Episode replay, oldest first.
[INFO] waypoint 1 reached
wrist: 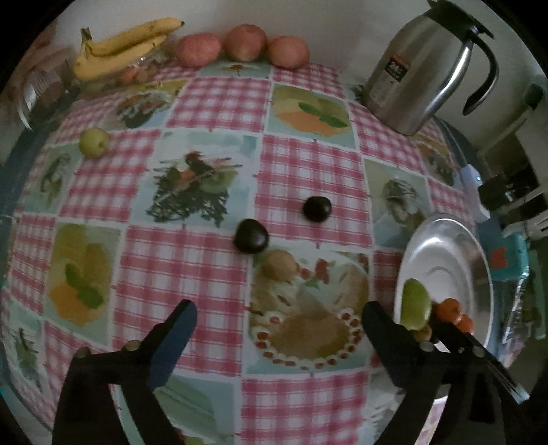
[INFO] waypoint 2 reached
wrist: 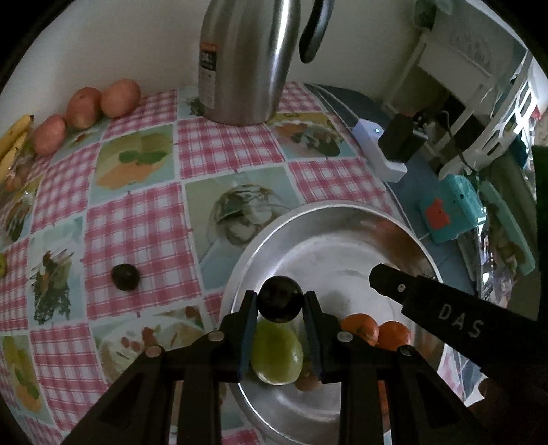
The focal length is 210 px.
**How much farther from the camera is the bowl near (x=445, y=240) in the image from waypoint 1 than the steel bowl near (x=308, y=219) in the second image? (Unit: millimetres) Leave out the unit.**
35

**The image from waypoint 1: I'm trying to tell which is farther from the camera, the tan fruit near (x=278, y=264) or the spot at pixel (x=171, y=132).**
spot at pixel (x=171, y=132)

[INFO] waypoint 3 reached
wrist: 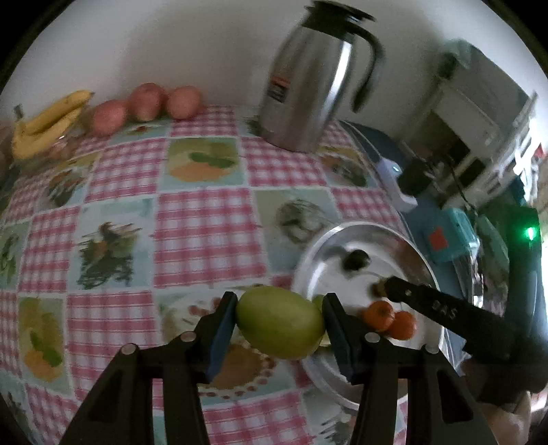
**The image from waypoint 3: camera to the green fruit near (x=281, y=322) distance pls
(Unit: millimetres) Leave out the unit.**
91

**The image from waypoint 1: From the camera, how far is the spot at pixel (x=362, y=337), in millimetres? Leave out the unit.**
174

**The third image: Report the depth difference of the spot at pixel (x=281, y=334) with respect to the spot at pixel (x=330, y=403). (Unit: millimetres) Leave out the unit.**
-78

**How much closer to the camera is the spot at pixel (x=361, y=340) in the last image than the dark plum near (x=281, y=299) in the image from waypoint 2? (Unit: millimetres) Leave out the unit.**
43

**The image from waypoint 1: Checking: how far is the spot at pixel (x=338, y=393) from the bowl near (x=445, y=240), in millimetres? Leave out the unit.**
231

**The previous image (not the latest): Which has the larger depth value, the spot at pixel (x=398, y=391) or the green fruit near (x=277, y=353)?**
green fruit near (x=277, y=353)

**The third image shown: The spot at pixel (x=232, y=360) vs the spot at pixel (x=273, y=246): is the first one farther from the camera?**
No

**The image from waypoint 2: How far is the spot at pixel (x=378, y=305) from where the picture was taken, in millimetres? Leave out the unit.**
192

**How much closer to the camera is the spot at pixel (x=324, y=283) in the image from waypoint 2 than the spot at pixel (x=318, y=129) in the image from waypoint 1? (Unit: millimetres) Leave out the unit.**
44

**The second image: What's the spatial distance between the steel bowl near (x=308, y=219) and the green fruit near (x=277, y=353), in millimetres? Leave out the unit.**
112

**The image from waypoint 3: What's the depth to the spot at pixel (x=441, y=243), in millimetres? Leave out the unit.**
288

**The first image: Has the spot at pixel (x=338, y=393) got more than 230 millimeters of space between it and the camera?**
No

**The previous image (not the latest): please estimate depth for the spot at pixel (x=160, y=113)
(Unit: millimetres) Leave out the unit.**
243

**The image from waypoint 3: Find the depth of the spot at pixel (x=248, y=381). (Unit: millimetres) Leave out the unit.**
164

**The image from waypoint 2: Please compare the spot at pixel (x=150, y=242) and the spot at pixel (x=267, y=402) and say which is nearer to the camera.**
spot at pixel (x=267, y=402)

